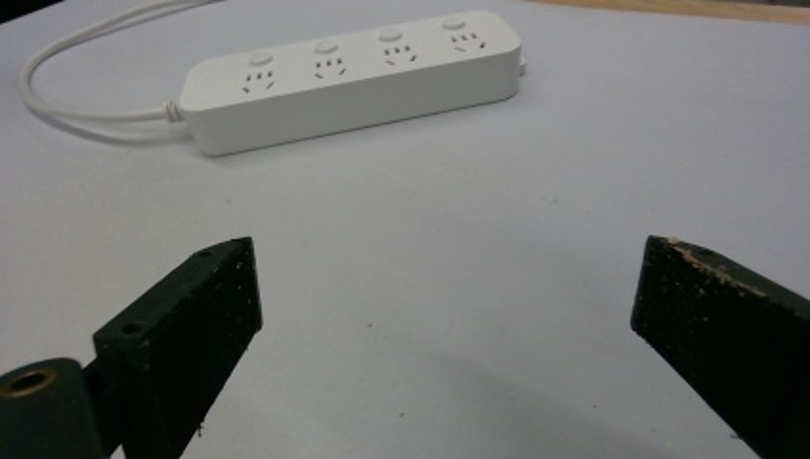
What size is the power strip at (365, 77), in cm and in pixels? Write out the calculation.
Physical size: about 19.2 cm
Endpoints: (183, 113), (521, 48)
Size in pixels = sqrt((521 - 183)^2 + (113 - 48)^2) = 344 px
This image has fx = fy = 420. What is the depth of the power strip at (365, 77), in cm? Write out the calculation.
Distance from the camera = focal length * physical size / size in pixels = 420 * 19.2 / 344 = 23.4 cm
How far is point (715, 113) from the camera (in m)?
0.23
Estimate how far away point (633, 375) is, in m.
0.14
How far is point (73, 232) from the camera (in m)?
0.21
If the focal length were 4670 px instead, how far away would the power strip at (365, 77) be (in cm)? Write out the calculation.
Distance from the camera = focal length * physical size / size in pixels = 4670 * 19.2 / 344 = 260.7 cm
